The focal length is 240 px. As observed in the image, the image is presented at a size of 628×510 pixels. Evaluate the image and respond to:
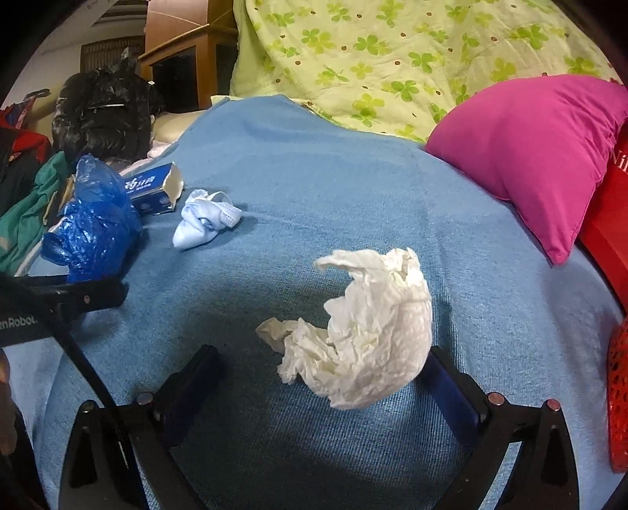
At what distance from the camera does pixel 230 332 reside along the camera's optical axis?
4.63 inches

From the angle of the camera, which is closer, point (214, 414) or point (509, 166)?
point (214, 414)

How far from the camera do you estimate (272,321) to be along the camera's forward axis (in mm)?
114

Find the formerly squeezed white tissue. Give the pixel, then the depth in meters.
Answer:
[365, 330], 0.081 meters

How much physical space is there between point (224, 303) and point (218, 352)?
0.04 metres

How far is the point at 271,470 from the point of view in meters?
0.07

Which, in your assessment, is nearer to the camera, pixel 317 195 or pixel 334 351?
pixel 334 351

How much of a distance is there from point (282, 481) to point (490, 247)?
220mm

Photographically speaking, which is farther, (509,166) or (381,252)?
(509,166)

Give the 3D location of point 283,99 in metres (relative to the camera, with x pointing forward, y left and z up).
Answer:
(0.487, 0.086, 0.450)

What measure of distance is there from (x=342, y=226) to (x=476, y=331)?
121 mm

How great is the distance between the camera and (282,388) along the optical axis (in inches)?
3.84

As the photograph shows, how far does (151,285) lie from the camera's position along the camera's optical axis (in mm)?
140

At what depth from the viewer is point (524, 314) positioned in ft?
0.40

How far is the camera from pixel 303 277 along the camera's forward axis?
0.475 feet

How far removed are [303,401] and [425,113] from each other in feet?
2.77

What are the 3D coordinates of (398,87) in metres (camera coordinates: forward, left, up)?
(0.592, -0.272, 0.637)

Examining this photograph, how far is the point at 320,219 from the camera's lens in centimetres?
19.0
